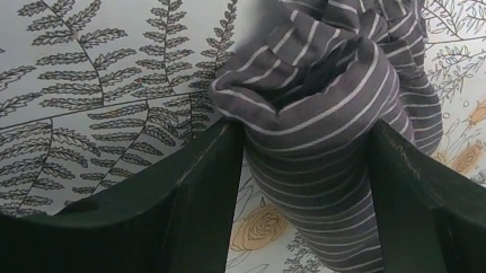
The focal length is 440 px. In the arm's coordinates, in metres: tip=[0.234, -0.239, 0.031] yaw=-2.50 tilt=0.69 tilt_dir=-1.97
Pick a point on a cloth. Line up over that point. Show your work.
Cloth: pixel (339, 69)
Where the gripper would land: (302, 127)
Gap right in the image ≈ 0.008 m
Gap up in the image ≈ 0.024 m
Image right, in the arm's axes = (cos(yaw), sin(yaw)) = (cos(-2.50), sin(-2.50)) = (-0.801, -0.598)
Image up, in the arm's axes = (-sin(yaw), cos(yaw)) = (0.598, -0.801)
Move = gap right × image right + gap up × image up = 0.008 × (-0.801, -0.598) + 0.024 × (0.598, -0.801) = (0.008, -0.024) m
Target = tip + move = (0.234, -0.239) + (0.008, -0.024) = (0.242, -0.263) m
Length of the move = √(0.008² + (-0.024)²) = 0.025 m
Lined up before moving (within 0.02 m)? 0.025 ≥ 0.02, so no
